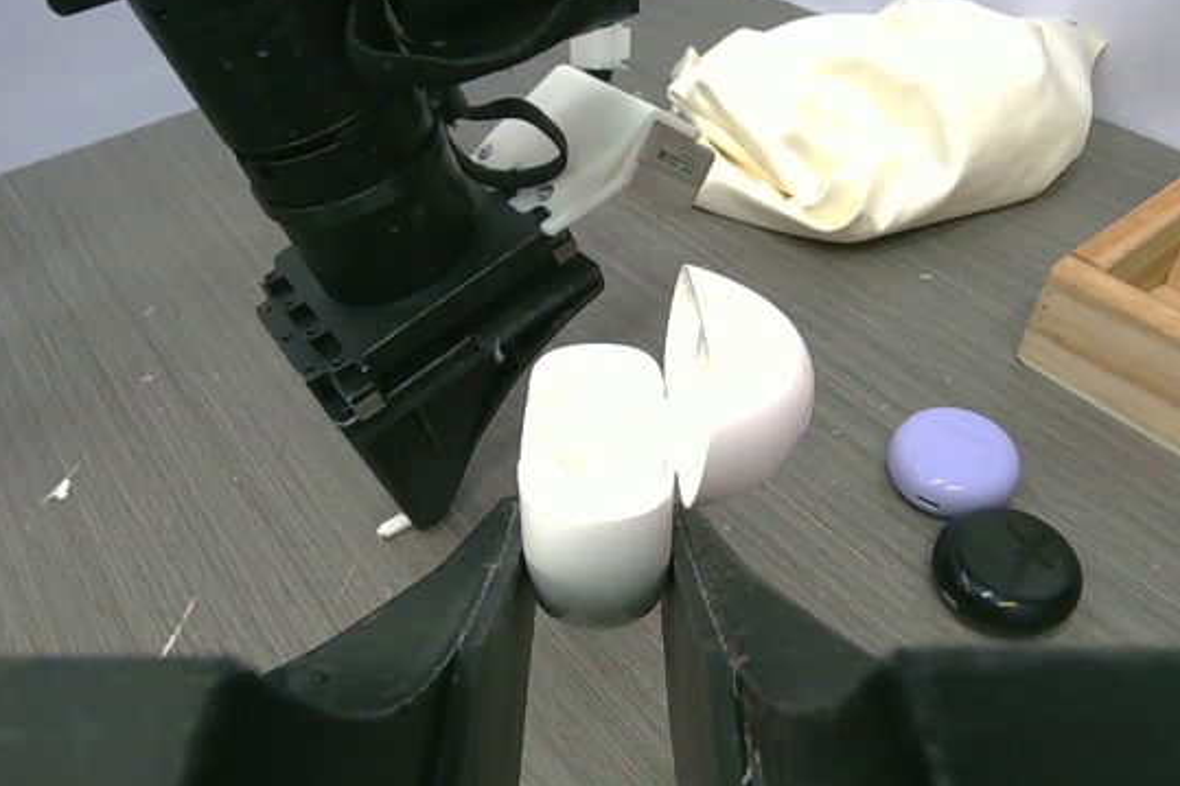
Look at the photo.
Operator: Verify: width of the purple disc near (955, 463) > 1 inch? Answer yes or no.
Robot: Yes.
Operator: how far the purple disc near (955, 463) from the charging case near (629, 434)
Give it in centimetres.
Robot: Around 24.6 centimetres, point to point.
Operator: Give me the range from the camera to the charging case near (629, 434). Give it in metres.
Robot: Roughly 0.117 metres.
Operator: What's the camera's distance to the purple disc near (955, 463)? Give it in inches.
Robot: 12.8 inches or so.
